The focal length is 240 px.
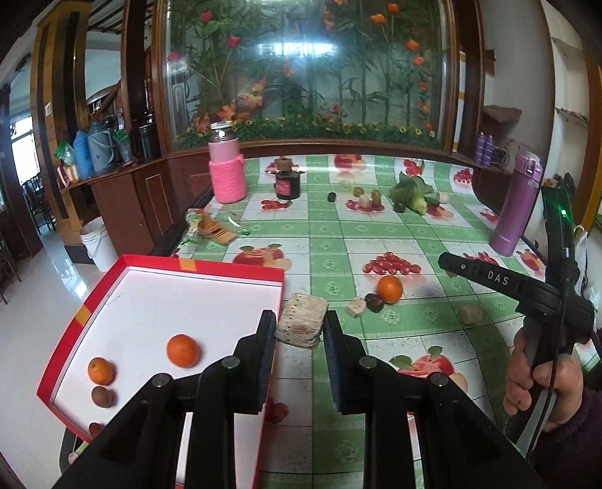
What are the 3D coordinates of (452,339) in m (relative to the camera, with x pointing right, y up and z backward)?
(0.178, -0.110, -0.222)

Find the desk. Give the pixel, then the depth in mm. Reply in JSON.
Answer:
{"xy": [418, 334], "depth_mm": 235}

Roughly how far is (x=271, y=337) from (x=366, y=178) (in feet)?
1.98

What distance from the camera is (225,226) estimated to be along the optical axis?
418mm

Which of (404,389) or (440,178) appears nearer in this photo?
(404,389)

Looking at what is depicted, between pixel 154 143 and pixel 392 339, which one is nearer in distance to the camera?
pixel 392 339

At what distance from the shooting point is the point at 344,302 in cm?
28.2

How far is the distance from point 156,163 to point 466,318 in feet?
5.06

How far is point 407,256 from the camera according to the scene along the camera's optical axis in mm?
354

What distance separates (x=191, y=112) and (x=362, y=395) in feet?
5.02

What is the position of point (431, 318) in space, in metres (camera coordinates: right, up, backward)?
(0.162, -0.090, -0.254)

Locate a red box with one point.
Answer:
[85, 314]

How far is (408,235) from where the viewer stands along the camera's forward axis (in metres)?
0.41

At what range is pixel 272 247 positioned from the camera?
0.38 m

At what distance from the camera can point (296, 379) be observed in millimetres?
198

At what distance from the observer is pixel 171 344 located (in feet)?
0.60

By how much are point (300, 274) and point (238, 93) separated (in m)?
1.24

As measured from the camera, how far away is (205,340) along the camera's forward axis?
8.77 inches

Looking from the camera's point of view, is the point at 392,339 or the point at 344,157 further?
the point at 344,157
